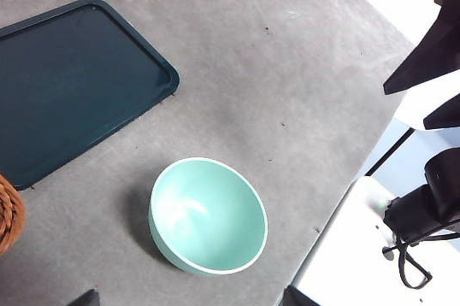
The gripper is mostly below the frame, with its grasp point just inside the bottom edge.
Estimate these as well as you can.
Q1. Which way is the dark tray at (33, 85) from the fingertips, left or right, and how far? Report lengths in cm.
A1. 16.8 left

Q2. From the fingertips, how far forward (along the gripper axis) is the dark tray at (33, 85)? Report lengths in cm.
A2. 32.3

